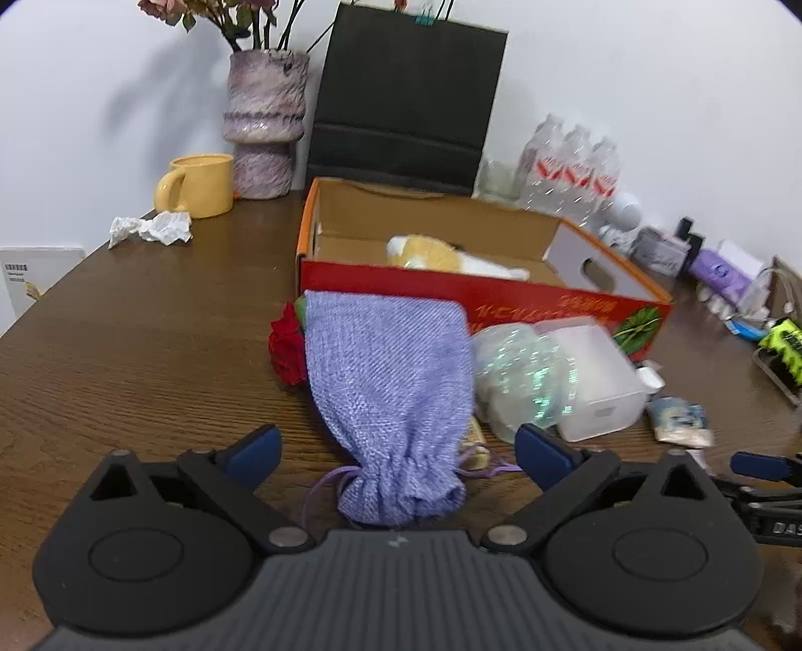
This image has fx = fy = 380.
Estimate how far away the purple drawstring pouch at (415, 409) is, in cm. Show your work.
Actual size ≈ 7.4 cm
Opposite edges: (318, 409), (472, 409)
Size in the image = 472 − 318 = 154 px
Distance from the camera = focal length × actual size / size in the image = 380 × 7.4 / 154 = 18.3 cm
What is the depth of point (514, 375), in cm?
19.2
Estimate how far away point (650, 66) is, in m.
0.482
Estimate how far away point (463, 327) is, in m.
0.223
